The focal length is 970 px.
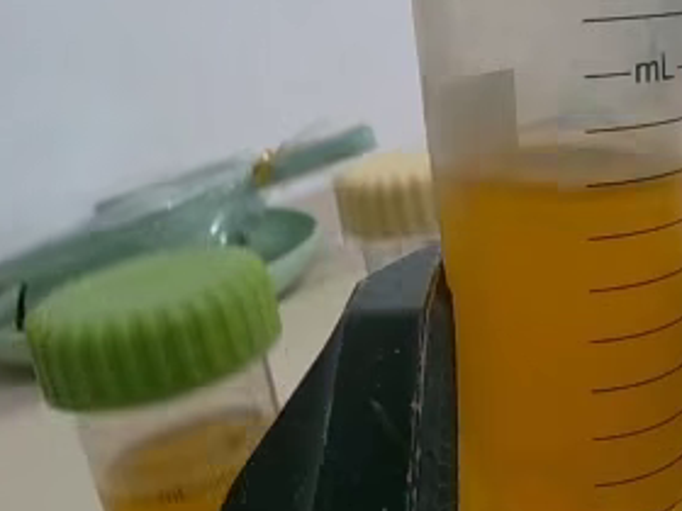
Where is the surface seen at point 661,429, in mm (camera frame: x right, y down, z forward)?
(29, 16, 86)

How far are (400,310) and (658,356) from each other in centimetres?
2.3

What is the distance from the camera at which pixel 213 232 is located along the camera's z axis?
1.656 ft

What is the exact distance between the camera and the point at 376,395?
72 millimetres

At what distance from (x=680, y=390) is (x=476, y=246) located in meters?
0.023

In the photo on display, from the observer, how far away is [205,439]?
142 millimetres

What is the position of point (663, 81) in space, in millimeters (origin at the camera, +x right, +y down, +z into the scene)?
(27, -14, 77)

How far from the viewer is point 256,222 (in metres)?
0.537

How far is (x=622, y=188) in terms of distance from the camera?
77 millimetres

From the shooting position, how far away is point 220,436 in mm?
143

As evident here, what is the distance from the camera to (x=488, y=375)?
88 mm

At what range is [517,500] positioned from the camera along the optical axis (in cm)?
9.1

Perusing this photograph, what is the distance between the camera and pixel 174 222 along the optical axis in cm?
49.2

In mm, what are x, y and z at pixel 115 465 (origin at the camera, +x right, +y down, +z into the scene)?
(-31, 29, 141)
